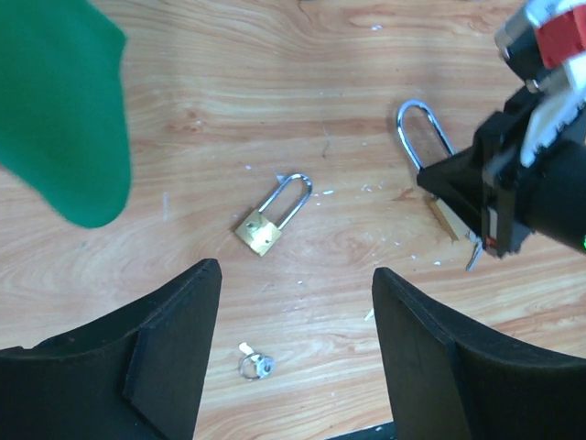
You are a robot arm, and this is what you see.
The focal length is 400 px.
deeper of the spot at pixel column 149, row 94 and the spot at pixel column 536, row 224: the spot at pixel column 149, row 94
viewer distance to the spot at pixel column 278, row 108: 32.3 cm
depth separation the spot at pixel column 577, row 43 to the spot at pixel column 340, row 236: 17.8 cm
